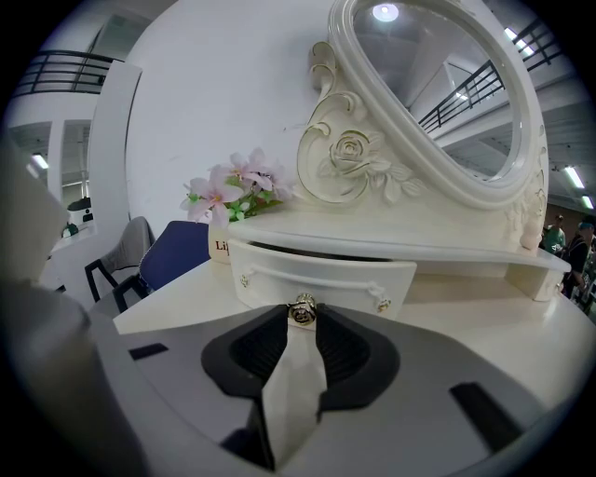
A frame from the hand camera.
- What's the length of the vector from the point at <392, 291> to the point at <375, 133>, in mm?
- about 216 mm
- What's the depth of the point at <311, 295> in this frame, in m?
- about 0.114 m
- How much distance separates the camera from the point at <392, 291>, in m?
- about 0.107 m
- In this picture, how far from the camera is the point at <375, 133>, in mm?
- about 170 mm
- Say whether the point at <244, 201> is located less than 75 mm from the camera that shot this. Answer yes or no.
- no
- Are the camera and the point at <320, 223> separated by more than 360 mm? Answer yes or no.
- no
